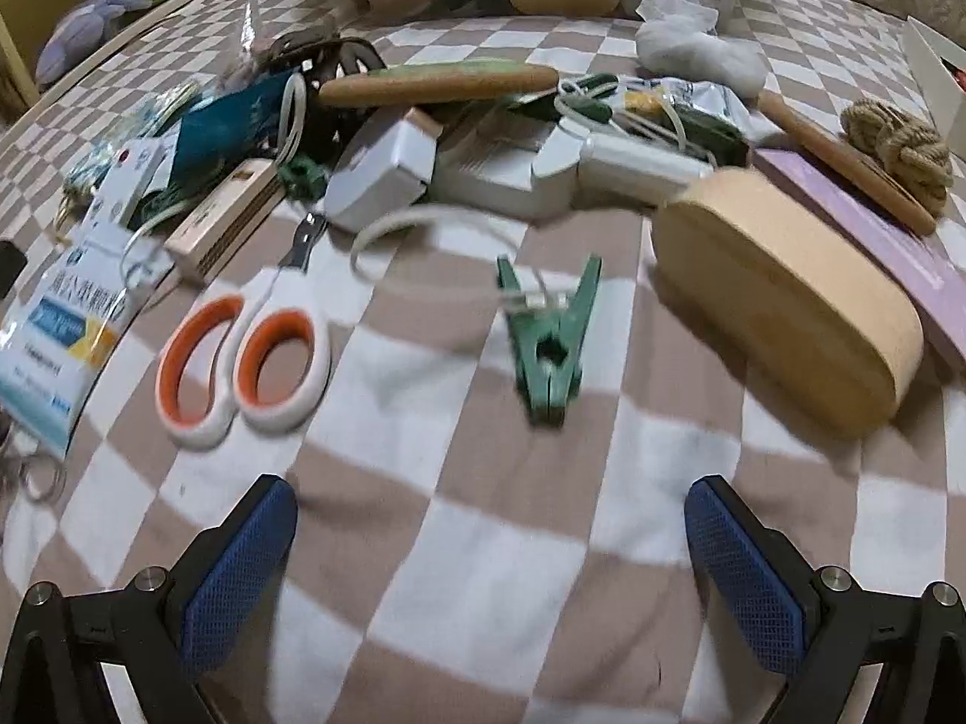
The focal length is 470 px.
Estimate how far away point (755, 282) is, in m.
0.104
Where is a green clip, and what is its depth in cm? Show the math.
Location: (548, 340)
Opposite edges: (509, 328), (583, 342)
Span in pixels = √((583 − 509)² + (342 − 328)²) = 75 px
Actual span ≈ 2.0 cm
Depth = focal length × actual span ÷ span in pixels = 470 × 2.0 ÷ 75 = 12.5 cm
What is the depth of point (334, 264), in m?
0.154
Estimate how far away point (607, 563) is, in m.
0.094
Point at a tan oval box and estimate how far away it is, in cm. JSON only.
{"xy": [807, 306], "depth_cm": 9.2}
